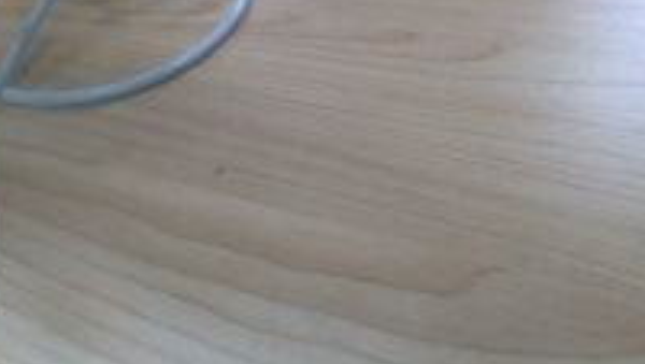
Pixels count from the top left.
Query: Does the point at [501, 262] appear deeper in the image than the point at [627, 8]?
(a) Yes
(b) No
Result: (b) No
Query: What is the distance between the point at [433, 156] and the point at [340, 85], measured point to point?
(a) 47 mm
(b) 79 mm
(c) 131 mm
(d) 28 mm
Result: (a) 47 mm
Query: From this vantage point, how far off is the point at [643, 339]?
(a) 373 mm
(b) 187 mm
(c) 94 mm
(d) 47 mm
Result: (b) 187 mm
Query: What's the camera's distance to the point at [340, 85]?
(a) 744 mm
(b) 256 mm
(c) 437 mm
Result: (b) 256 mm
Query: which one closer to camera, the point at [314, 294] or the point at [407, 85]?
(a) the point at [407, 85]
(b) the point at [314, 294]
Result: (b) the point at [314, 294]
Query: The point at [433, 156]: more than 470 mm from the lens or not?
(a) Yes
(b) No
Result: (b) No
